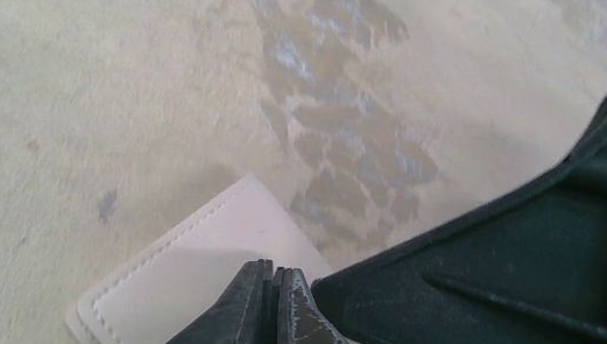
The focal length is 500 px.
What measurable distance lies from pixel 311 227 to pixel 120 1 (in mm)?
113

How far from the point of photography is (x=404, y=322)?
5.26 inches

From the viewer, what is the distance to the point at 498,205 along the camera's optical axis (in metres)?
0.129

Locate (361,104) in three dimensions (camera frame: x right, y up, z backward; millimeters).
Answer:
(27, 32, -239)

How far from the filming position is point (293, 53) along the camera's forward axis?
0.228 metres

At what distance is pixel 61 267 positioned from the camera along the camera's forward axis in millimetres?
146

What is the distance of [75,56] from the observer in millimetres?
173

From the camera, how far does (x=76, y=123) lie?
0.540ft

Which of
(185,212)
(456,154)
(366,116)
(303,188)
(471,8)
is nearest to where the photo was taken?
(185,212)

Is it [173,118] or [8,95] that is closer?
[8,95]

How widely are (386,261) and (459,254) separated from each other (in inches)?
0.77

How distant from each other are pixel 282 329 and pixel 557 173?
0.079 m

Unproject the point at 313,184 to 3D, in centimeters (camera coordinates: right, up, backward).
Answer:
(0.4, -0.5, -20.6)

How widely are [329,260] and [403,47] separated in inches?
5.32

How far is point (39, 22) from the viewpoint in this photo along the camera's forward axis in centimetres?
17.1

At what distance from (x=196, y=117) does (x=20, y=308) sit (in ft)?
0.287

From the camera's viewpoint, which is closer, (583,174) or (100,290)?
(583,174)

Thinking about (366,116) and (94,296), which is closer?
(94,296)

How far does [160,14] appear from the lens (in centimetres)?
19.8

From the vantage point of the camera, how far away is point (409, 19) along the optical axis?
0.285 m

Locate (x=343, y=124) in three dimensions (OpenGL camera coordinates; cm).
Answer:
(1.8, 2.1, -22.8)

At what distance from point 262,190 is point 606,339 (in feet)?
0.383

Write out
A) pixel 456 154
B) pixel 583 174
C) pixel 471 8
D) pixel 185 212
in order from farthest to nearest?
1. pixel 471 8
2. pixel 456 154
3. pixel 185 212
4. pixel 583 174
